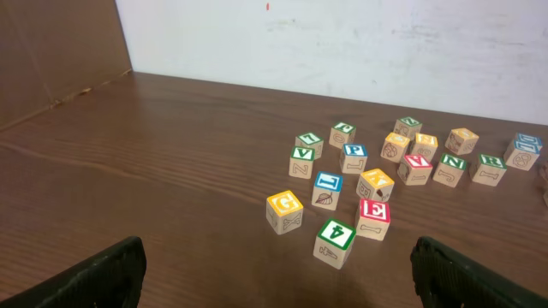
Input: Find: distance between gripper tips and the green-topped cube at (336, 233). Reply in plain English.
Output: The gap between the jaw tips and the green-topped cube at (336, 233) is about 0.186 m.
